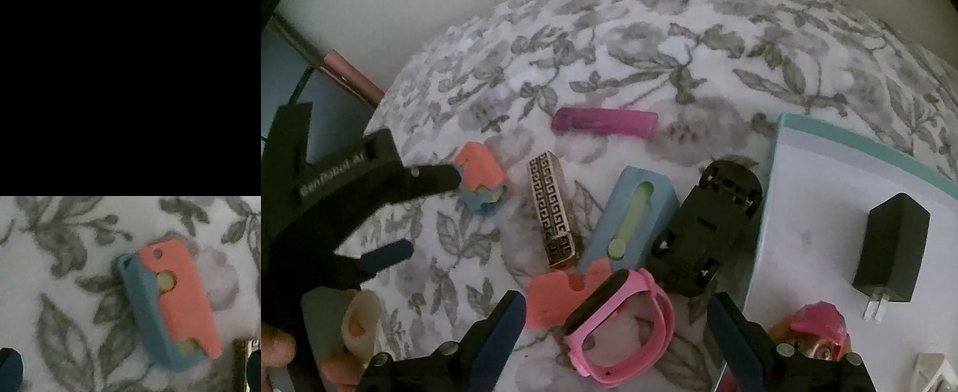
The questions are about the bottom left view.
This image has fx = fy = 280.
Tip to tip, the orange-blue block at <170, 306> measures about 2.7 in.
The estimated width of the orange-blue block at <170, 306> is 1.6 in.
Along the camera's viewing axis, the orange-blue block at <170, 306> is 5.6 in out.
